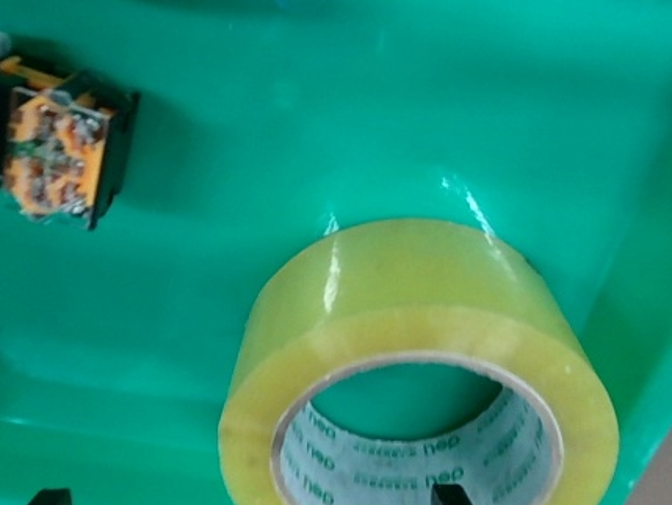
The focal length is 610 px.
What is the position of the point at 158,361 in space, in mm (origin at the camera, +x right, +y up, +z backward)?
(-64, -39, -213)

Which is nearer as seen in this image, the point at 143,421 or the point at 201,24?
the point at 201,24

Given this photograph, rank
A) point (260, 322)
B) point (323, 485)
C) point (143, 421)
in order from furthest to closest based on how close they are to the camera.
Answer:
point (143, 421) → point (323, 485) → point (260, 322)

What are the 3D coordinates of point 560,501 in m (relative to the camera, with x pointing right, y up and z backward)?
(0.065, -0.072, -0.178)

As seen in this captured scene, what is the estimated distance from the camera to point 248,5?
0.516 feet

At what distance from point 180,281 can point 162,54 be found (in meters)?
0.072

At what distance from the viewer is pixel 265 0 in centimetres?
15.7

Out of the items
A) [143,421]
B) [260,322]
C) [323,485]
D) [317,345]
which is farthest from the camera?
[143,421]

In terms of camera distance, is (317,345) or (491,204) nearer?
(317,345)

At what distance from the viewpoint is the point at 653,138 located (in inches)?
6.91

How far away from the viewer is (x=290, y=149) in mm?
176

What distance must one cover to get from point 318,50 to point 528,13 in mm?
54

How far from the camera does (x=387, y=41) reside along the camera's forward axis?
16.2 cm

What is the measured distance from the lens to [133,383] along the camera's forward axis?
21.9 cm

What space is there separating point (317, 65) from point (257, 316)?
0.248ft

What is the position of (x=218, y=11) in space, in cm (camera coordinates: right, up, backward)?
(-3.1, 6.3, -15.8)

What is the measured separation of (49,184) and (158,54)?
4.6 cm

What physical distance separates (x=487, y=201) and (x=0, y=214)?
15.1 cm

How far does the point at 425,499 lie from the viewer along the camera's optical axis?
8.19 inches

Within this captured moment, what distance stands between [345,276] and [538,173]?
2.55 inches

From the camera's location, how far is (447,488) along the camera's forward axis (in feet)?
0.475

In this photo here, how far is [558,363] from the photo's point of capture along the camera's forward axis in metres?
0.154

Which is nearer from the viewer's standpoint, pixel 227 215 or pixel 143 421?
pixel 227 215
